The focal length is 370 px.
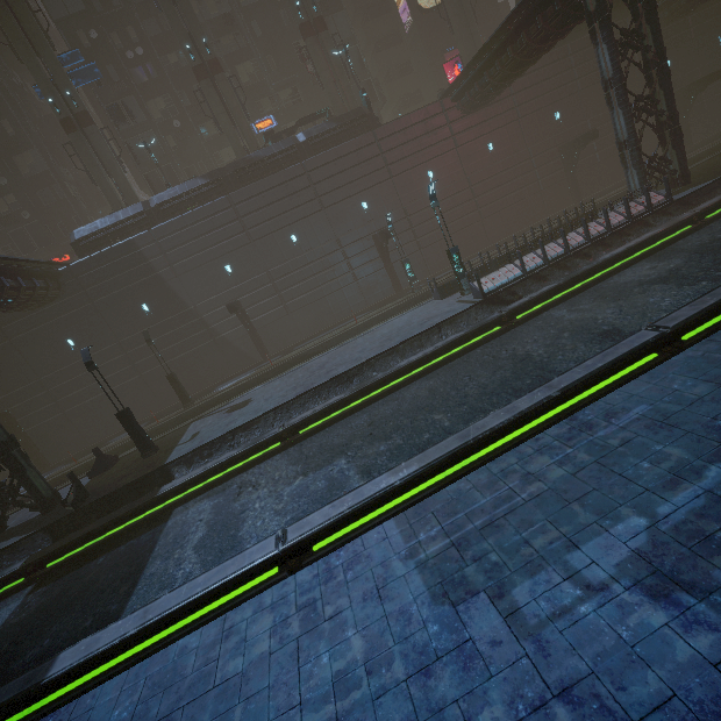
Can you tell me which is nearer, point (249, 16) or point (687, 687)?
point (687, 687)

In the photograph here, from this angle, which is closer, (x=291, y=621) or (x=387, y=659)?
(x=387, y=659)

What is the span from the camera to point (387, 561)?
5673mm

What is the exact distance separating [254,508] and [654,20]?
1091 inches

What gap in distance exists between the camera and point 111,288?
1050 inches

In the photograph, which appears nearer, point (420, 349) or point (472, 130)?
point (420, 349)

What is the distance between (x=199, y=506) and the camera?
12946mm

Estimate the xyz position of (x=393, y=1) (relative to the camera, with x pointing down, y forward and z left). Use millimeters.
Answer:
(-37471, 38449, -3465)

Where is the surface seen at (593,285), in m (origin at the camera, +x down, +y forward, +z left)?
(-3.16, 15.54, -9.80)

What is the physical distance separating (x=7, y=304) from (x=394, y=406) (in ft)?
77.4

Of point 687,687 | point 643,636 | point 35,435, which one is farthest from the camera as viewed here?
point 35,435

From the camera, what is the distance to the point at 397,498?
8260 mm

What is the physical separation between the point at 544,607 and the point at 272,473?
10037mm

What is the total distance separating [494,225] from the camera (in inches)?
1251

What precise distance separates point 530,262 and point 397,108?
116 feet

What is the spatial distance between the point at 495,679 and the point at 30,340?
33622mm

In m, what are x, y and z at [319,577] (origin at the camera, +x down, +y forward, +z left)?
(3.47, 5.99, 0.66)

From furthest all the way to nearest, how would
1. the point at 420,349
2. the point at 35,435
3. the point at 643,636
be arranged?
the point at 35,435 → the point at 420,349 → the point at 643,636

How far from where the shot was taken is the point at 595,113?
104 feet

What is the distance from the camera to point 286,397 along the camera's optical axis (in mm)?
16523

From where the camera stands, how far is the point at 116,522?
45.0 ft

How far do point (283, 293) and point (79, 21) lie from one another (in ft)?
95.5

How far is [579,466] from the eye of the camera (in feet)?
18.6
